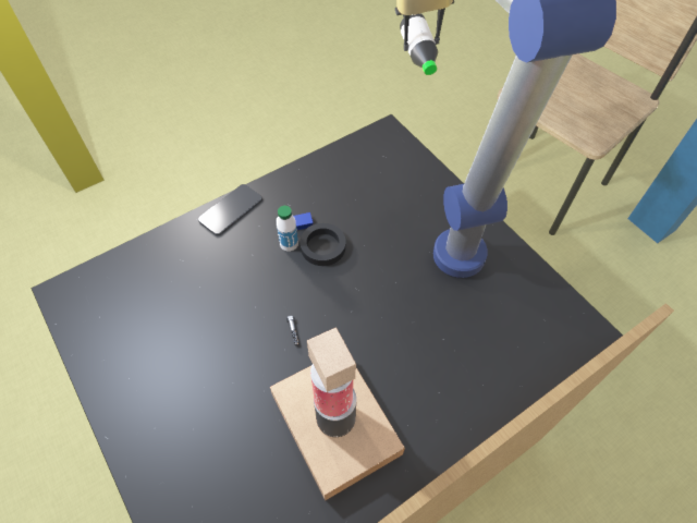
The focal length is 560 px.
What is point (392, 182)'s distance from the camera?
143.1 cm

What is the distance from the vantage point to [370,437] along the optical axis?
3.374 feet

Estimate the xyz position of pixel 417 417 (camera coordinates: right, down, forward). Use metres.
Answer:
(0.136, 0.307, 1.097)

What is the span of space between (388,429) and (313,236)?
501mm

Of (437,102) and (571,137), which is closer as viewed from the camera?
(571,137)

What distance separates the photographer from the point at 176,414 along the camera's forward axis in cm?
109.8

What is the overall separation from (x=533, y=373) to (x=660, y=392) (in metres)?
1.01

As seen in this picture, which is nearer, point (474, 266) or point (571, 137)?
point (474, 266)

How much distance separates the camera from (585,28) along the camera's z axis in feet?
2.29

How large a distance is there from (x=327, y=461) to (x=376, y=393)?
0.18m

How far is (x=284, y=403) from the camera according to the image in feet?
3.49

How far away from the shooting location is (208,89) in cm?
269.9

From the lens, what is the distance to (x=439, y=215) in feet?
4.51

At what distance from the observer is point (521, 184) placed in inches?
93.60

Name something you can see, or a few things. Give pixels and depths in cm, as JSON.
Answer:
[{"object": "phone", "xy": [230, 209], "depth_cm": 136.9}, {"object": "bottle", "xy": [286, 229], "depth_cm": 124.2}, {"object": "box", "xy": [343, 451], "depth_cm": 101.4}]

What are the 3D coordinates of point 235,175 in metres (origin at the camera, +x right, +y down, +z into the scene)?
(-0.484, -0.367, 2.396)

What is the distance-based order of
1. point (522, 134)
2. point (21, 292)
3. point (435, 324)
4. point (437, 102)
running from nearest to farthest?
point (522, 134) < point (435, 324) < point (21, 292) < point (437, 102)

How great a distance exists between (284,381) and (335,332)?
1.015 feet
